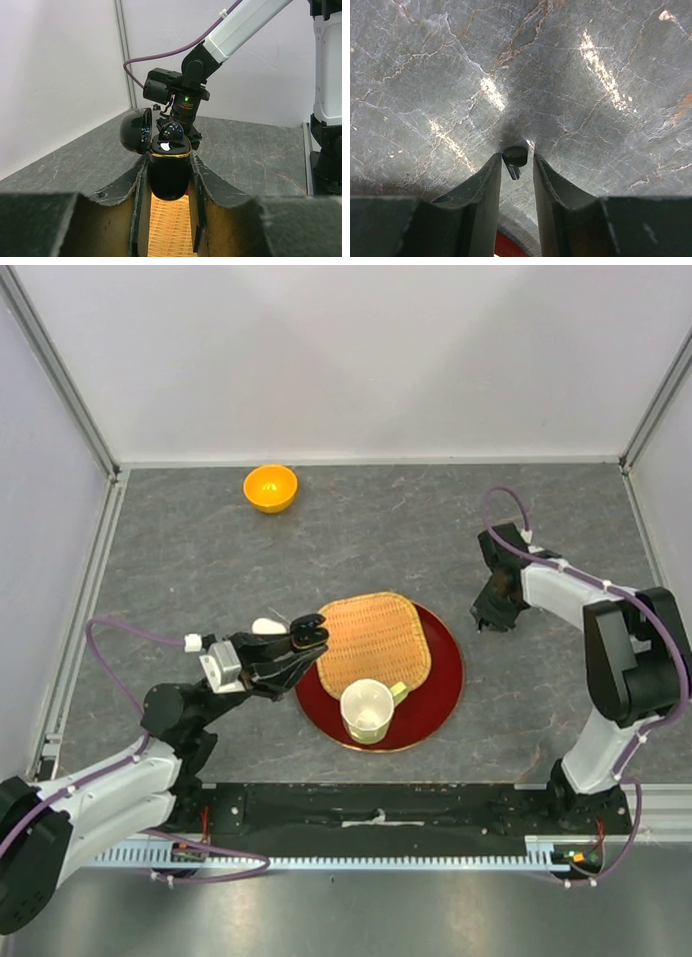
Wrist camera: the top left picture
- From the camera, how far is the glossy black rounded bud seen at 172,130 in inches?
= 4.9
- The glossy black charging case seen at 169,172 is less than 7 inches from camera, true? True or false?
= True
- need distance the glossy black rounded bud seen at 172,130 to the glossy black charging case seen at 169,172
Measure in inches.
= 1.0
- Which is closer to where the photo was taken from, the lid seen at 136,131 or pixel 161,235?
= lid seen at 136,131
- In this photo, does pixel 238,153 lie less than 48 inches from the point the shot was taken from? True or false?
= True
